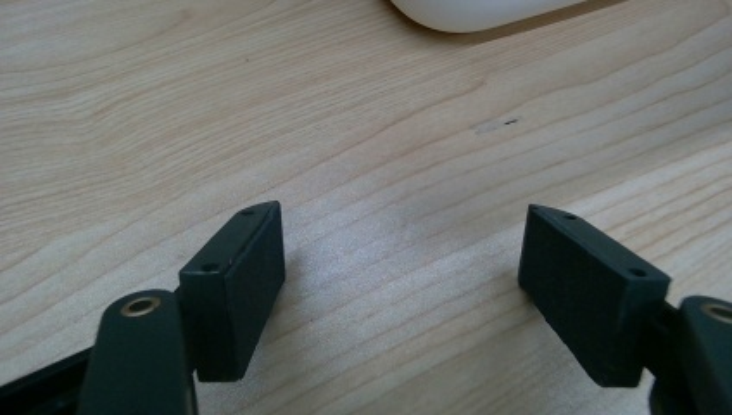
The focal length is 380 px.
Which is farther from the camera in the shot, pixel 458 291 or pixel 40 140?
pixel 40 140

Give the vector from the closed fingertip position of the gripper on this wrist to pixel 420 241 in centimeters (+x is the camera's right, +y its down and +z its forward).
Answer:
(0.7, 0.2, -0.1)

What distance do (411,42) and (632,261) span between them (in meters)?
0.123

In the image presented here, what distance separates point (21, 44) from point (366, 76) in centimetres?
14.2

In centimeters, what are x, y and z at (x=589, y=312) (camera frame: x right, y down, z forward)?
(4.2, 1.9, 6.9)

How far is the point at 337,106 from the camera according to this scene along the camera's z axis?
13.8 centimetres

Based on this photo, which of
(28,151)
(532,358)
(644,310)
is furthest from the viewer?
(28,151)

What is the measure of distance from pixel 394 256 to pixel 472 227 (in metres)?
0.026

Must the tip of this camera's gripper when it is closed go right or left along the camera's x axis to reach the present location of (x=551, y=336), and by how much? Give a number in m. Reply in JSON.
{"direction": "right", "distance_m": 0.040}

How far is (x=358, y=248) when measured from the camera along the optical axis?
111mm

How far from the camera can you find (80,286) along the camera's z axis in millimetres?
105

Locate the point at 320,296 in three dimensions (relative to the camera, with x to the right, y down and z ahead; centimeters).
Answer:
(-1.3, 2.5, 10.4)

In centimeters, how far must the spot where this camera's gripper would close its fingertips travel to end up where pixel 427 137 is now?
3.9

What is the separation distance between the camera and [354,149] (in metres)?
0.129

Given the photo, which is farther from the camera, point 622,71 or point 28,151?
point 622,71

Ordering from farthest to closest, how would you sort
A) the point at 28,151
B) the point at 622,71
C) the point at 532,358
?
the point at 622,71, the point at 28,151, the point at 532,358

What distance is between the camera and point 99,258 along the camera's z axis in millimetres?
109

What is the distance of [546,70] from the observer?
5.84 inches

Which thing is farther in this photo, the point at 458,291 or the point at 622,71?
the point at 622,71

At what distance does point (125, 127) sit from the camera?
13.2cm

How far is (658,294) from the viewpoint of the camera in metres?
0.060

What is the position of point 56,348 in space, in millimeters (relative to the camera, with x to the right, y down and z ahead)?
(-81, 37, 97)

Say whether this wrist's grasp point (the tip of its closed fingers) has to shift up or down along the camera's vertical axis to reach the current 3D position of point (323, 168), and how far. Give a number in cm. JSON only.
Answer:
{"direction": "up", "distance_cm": 2.0}

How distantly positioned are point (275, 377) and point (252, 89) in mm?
102

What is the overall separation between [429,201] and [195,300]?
0.250ft

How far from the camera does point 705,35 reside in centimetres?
15.9

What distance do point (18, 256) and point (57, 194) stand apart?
0.021 metres
